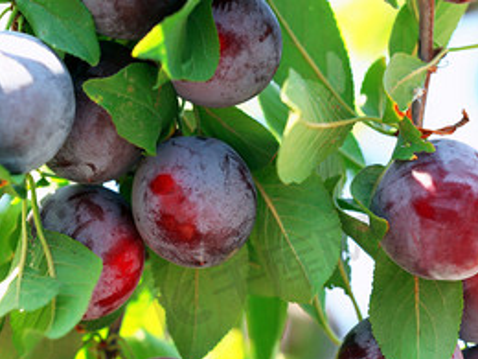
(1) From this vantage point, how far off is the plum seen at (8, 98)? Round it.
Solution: About 17 inches.
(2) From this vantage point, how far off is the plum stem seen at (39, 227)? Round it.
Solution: About 18 inches.
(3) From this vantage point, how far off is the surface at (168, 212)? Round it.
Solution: About 19 inches.
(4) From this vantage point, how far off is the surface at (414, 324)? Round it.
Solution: About 19 inches.
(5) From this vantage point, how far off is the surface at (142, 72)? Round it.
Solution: About 18 inches.
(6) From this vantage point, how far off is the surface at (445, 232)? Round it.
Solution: About 18 inches.
